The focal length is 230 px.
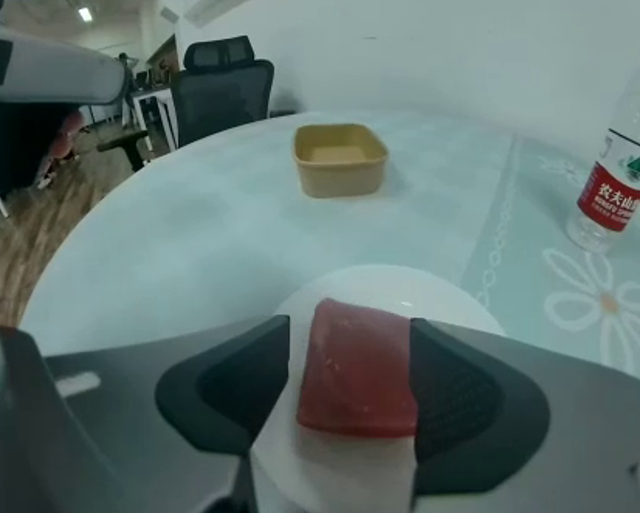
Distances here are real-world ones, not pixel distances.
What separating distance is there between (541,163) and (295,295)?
1.671 feet

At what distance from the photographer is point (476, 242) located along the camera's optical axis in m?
0.195

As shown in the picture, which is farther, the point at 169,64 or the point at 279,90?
the point at 169,64

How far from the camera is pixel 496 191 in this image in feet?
0.827

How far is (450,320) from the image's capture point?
0.465ft

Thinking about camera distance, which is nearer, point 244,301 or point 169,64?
point 244,301

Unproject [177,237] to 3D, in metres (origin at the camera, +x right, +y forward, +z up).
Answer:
(-0.151, 0.234, 0.015)

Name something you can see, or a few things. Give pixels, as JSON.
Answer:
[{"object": "meat", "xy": [355, 369]}]

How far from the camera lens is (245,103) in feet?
3.211

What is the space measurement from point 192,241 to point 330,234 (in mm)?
140

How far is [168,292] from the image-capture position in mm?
186

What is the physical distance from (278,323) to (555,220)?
323 mm

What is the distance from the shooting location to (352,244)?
21.0cm

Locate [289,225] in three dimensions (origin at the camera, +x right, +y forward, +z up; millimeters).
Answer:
(-32, 236, 31)

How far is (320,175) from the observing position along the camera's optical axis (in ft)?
0.790

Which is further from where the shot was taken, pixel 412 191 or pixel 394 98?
pixel 394 98

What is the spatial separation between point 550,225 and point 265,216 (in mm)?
330

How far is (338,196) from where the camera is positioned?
26.4 cm
